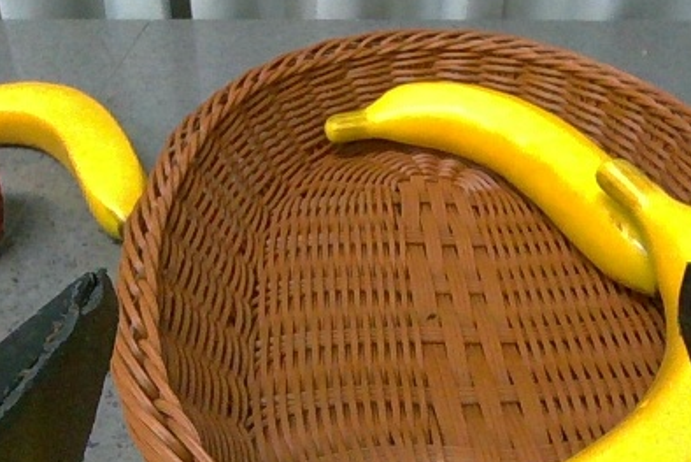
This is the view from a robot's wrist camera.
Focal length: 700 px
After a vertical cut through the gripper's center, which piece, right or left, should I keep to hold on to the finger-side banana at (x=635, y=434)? right
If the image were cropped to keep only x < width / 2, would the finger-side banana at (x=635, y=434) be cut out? yes
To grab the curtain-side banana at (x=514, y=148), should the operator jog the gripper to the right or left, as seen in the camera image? right
